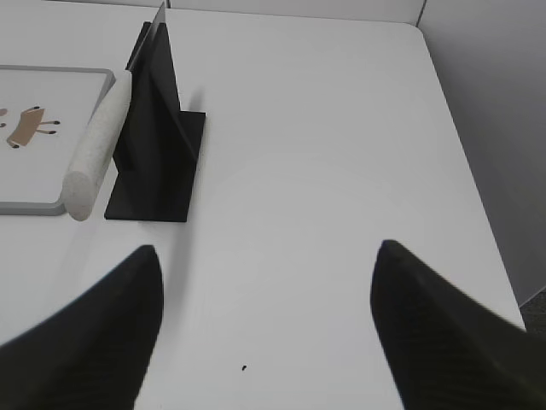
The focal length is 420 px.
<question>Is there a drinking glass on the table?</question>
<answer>No, there is not.</answer>
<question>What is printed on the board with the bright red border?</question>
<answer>The border is grey, not red; a brown design is visible.</answer>
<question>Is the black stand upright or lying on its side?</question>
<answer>The black stand is upright.</answer>
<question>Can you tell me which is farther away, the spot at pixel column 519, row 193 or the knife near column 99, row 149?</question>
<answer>spot at pixel column 519, row 193</answer>
